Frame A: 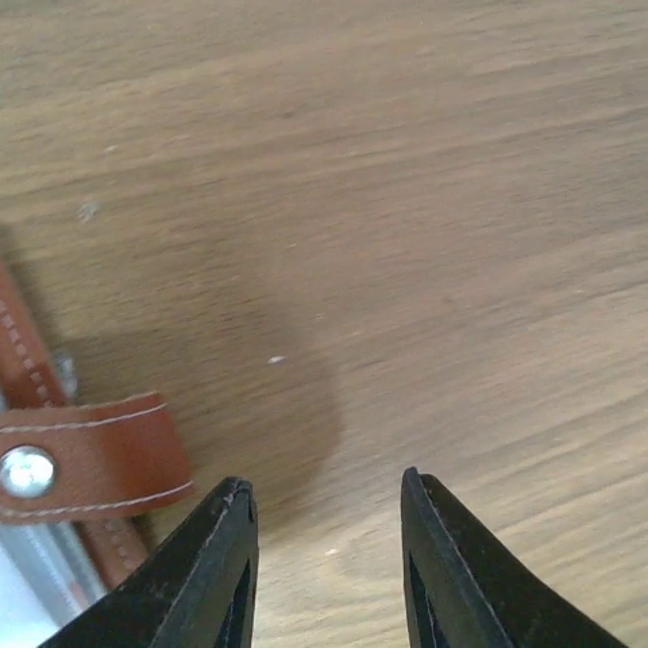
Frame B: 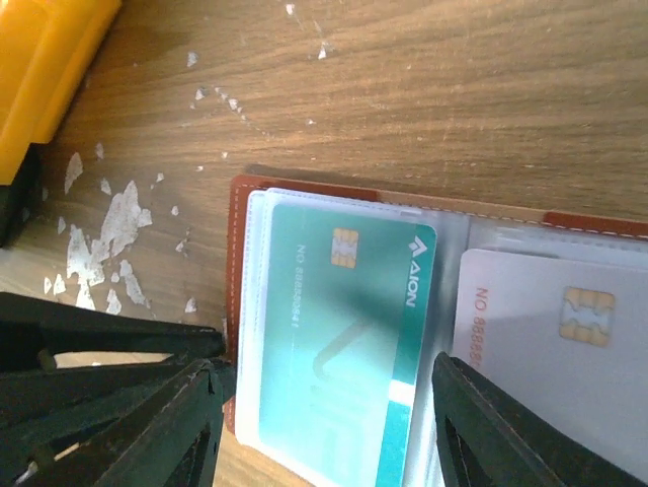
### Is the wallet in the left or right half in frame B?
Right.

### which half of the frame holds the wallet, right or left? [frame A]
Left.

